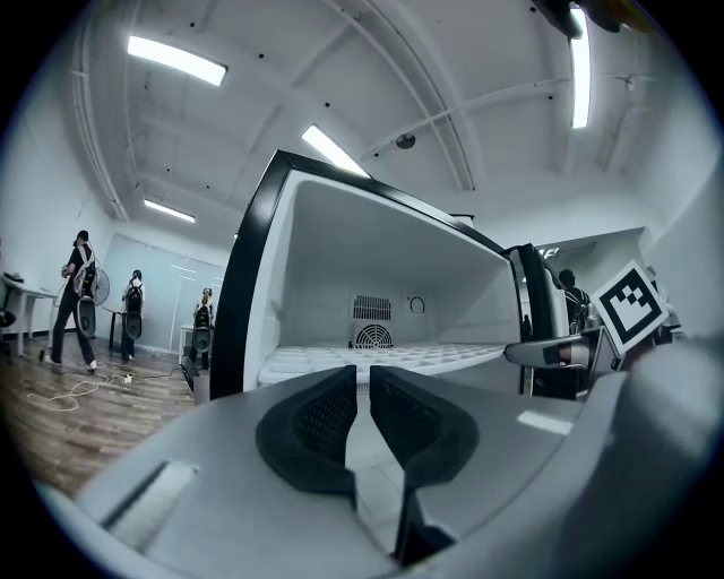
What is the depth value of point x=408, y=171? It's roughly 234.6 cm from the lens.
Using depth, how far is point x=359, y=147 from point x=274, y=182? It's about 270.8 cm.
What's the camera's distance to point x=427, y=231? It's roughly 19.4 cm from the lens.
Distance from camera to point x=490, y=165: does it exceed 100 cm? yes
